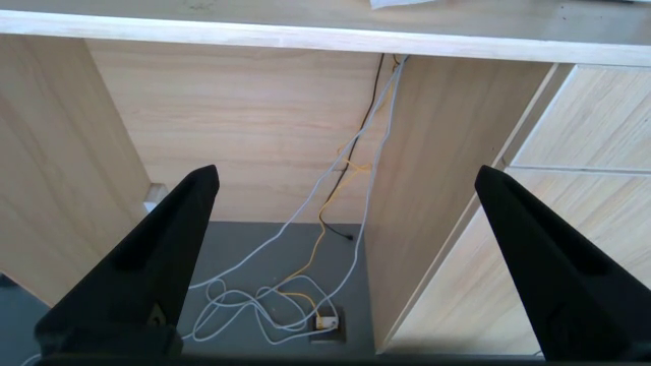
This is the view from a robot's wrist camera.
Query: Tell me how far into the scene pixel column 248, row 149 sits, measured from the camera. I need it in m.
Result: Estimated at 1.024 m.
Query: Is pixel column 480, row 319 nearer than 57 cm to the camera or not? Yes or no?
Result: No
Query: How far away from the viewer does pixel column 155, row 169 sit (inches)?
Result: The depth is 42.8 in.
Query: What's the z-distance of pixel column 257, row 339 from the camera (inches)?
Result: Roughly 40.7 in from the viewpoint.
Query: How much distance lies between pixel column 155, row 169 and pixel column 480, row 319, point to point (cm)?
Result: Around 100.0 cm, point to point.
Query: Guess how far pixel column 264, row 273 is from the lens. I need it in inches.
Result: It's 45.4 in away.
